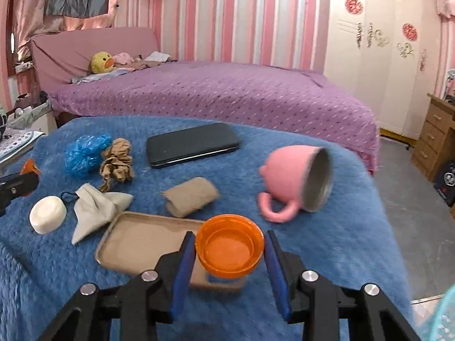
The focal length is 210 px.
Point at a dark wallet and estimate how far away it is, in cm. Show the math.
Pixel: (191, 148)
Endpoints: (146, 154), (236, 133)
Span in pixels = sqrt((236 - 146)**2 + (154 - 133)**2) = 92 px
Real span ~ 15.7 cm
Distance from the camera = focal length * real span / span in pixels = 210 * 15.7 / 92 = 35.8 cm
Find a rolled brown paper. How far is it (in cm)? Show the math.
Pixel: (191, 195)
Endpoints: (165, 207), (214, 186)
Span in pixels = sqrt((214 - 165)**2 + (207 - 186)**2) = 53 px
Real span ~ 6.4 cm
Distance from the camera = focal length * real span / span in pixels = 210 * 6.4 / 53 = 25.4 cm
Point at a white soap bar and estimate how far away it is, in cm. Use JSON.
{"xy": [48, 214], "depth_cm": 19.4}
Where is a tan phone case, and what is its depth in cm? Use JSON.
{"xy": [145, 240], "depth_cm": 20.2}
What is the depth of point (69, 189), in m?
0.260
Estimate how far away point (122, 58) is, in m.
1.747
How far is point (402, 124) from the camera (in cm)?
186.6
